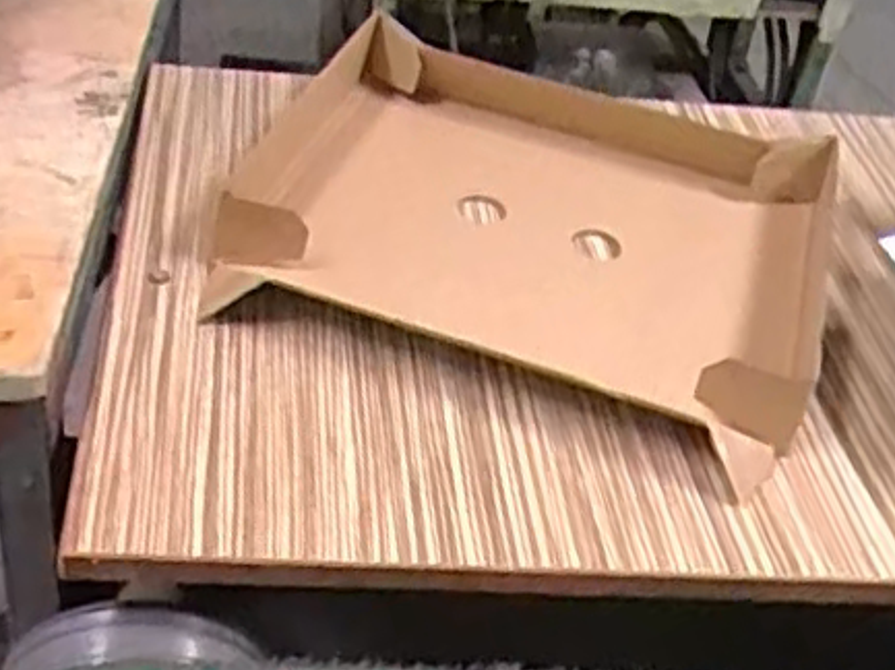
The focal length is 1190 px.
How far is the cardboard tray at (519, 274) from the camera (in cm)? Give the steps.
Edge pixels: (235, 167), (822, 362)
Actual size ≈ 36.8 cm
Apparent size = √((822 − 235)² + (362 − 167)²) = 619 px
Depth = focal length × actual size / apparent size = 1190 × 36.8 / 619 = 70.7 cm
